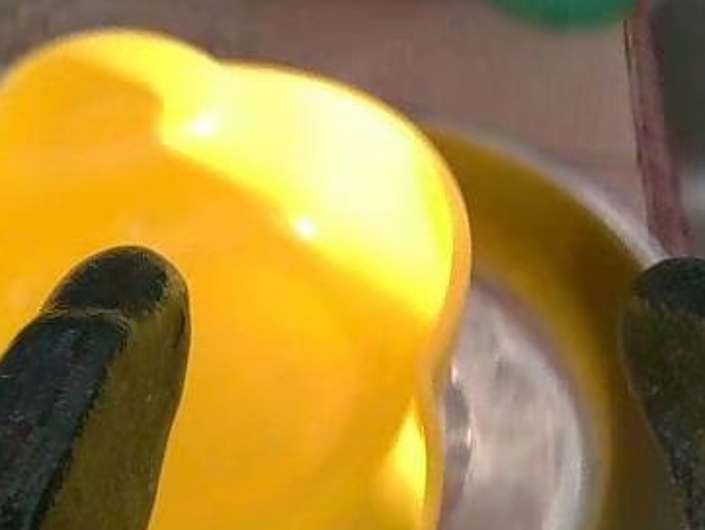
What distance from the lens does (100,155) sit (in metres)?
0.182

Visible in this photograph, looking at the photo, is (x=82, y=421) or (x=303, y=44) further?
(x=303, y=44)

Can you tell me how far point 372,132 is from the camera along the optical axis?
166mm

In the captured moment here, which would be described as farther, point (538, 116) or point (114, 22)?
point (538, 116)

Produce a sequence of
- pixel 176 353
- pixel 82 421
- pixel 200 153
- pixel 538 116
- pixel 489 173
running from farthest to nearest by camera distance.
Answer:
pixel 538 116, pixel 489 173, pixel 200 153, pixel 176 353, pixel 82 421

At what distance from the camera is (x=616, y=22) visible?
0.298 m

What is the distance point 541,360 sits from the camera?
7.53 inches

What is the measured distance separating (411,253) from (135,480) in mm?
95

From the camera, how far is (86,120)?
18.0 cm

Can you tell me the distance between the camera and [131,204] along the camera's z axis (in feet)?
0.607

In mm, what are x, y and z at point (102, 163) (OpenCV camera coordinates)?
(-58, -24, 182)

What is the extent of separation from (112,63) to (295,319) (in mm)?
72

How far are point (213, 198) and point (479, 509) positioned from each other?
93 millimetres

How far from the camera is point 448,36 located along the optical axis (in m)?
0.287

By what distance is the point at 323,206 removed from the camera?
0.182m

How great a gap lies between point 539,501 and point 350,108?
0.307 ft

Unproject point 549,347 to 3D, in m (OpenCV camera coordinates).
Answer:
(0.048, 0.020, 0.193)
